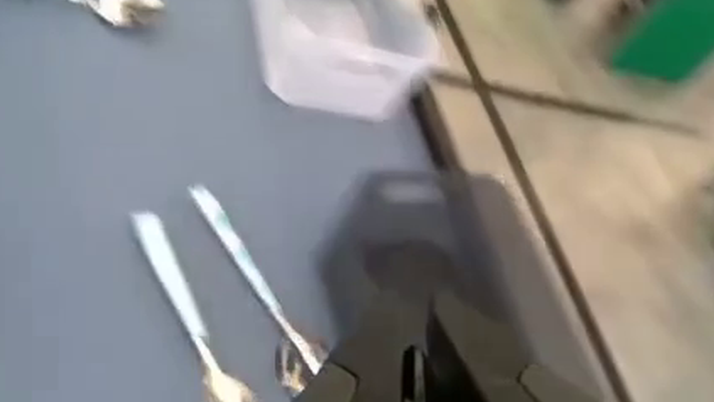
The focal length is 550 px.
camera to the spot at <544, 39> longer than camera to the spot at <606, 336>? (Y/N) Y.
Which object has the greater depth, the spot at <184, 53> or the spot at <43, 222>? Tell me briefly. The farther one is the spot at <184, 53>.
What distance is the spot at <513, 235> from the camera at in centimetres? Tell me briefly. Depth: 41.7 cm.
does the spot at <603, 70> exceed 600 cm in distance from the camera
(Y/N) N.
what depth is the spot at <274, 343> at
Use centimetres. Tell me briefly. Its depth is about 35.8 cm.
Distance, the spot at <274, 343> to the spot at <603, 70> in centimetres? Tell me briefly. It comes to 305.2 cm.
